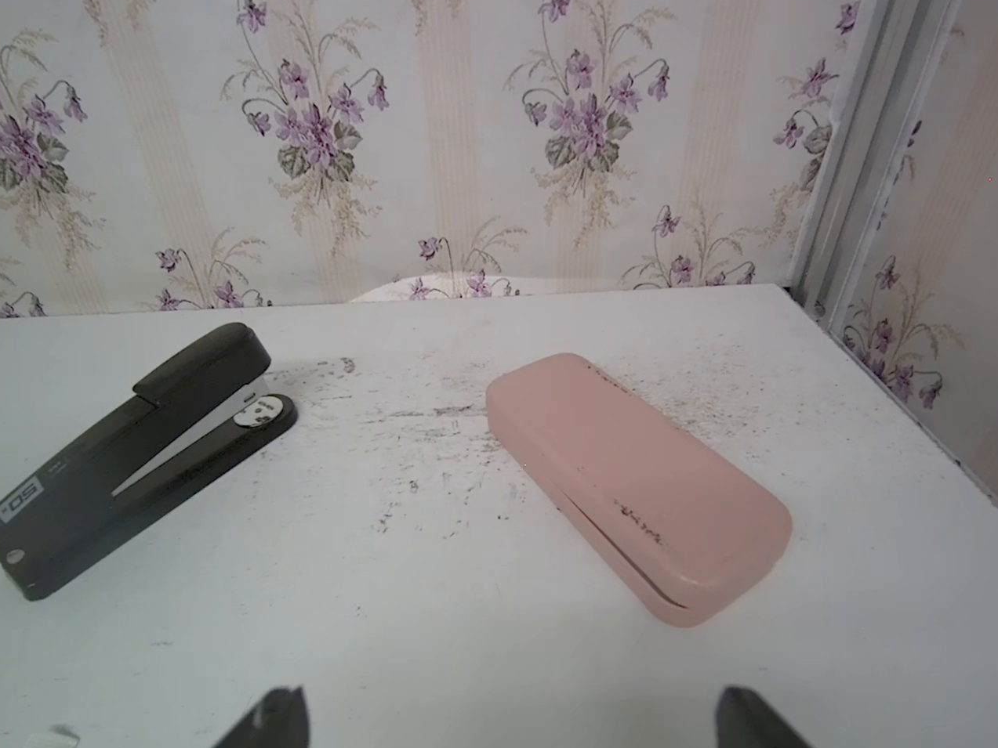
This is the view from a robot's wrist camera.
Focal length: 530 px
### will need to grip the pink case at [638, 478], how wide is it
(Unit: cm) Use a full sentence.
A grasp on the pink case at [638, 478] requires a jaw opening of about 7.1 centimeters.

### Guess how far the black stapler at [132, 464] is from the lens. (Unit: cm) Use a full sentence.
The depth of the black stapler at [132, 464] is 25.8 centimeters.

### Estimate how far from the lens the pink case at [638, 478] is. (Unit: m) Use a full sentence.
Relative to the camera, the pink case at [638, 478] sits at a depth of 0.243 meters.

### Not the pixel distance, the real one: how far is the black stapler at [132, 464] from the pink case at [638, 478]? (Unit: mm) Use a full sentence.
The actual distance between the black stapler at [132, 464] and the pink case at [638, 478] is close to 244 millimeters.

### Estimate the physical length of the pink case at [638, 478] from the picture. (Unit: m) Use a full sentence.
The length of the pink case at [638, 478] is about 0.159 meters.

